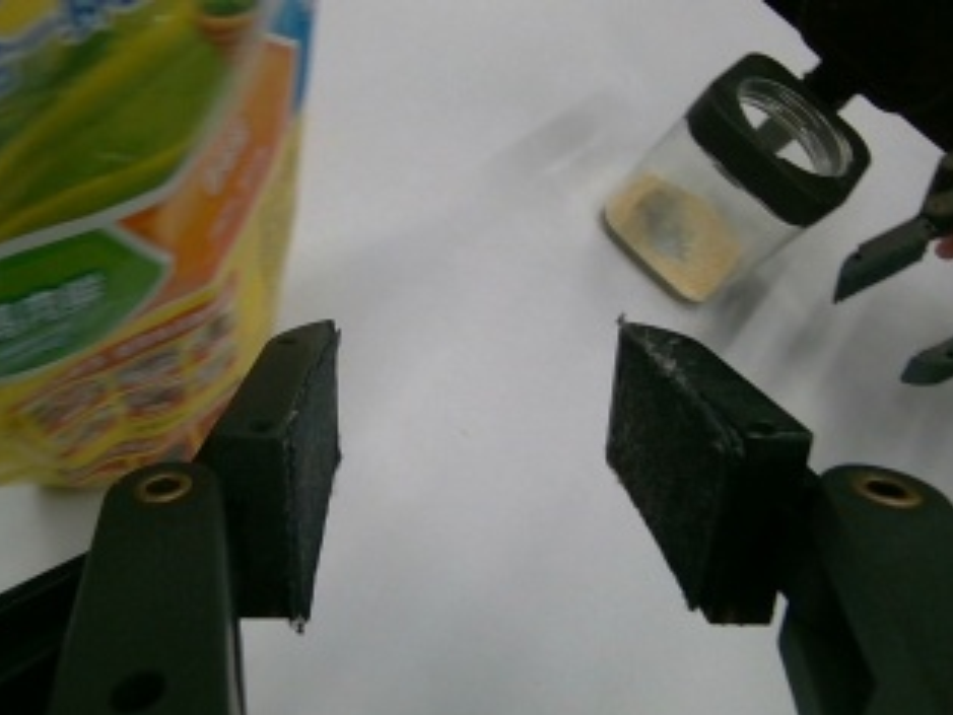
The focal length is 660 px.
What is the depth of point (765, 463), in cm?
7.2
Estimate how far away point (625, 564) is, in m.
0.252
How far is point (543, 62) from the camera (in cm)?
38.0
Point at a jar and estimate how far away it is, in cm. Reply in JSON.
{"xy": [759, 162], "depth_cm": 26.2}
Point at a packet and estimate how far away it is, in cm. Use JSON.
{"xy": [31, 150], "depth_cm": 8.6}
